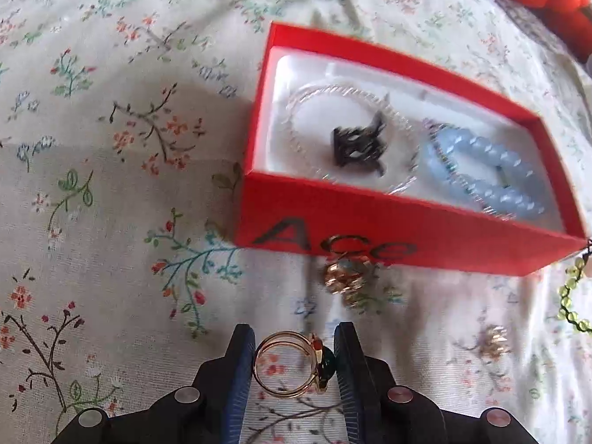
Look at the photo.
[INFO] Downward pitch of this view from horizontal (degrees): 61
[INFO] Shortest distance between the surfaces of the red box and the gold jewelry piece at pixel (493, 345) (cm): 3
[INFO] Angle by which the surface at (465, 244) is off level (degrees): 89
